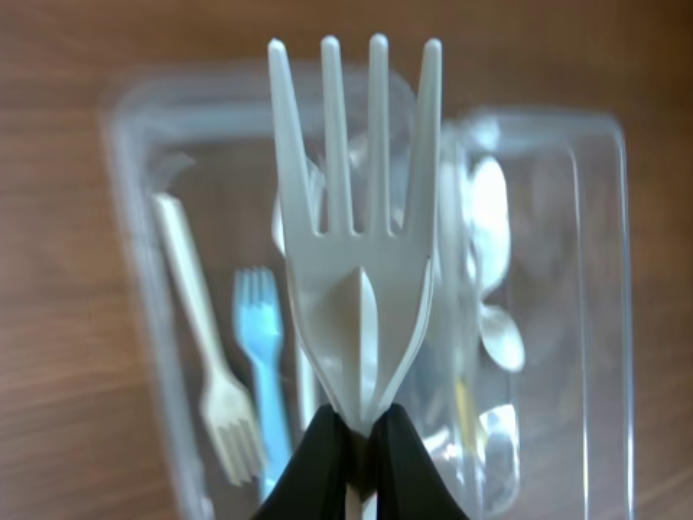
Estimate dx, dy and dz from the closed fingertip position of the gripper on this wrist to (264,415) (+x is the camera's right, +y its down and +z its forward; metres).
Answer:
(-0.054, 0.064, 0.202)

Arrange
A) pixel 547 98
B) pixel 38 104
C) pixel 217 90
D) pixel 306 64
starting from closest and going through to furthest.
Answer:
pixel 38 104, pixel 217 90, pixel 306 64, pixel 547 98

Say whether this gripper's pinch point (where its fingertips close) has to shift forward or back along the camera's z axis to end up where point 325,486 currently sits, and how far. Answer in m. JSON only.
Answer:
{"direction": "back", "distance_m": 0.032}

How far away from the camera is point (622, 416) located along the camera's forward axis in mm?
451

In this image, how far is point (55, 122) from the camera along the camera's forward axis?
0.803ft

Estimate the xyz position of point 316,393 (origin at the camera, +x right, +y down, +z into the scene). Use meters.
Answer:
(-0.019, 0.089, 0.312)

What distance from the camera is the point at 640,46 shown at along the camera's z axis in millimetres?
438

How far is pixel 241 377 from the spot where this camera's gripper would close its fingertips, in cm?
21.0

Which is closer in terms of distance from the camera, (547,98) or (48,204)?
(48,204)

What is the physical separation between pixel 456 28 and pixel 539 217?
0.165 meters

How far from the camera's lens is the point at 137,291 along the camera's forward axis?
0.867 ft

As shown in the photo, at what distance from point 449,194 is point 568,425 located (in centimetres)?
24.7

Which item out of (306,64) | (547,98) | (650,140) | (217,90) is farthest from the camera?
(650,140)

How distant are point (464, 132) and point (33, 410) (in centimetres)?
32.4

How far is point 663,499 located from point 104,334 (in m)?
0.570

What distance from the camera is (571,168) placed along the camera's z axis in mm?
404

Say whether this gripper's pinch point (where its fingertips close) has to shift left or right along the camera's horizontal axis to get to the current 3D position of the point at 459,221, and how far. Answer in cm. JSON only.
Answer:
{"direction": "right", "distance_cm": 8.2}

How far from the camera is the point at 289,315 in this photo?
301mm

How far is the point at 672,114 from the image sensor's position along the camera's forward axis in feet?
1.520

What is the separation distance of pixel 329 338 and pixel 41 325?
217mm

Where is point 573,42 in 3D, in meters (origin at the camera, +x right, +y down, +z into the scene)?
(0.199, -0.190, 0.399)

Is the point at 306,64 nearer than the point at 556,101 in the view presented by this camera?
Yes

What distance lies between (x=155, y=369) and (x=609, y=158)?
41.8 centimetres

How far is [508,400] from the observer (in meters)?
0.385

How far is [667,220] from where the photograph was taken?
467mm

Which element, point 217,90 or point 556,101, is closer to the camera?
point 217,90

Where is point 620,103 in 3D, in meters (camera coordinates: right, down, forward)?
(0.258, -0.148, 0.428)
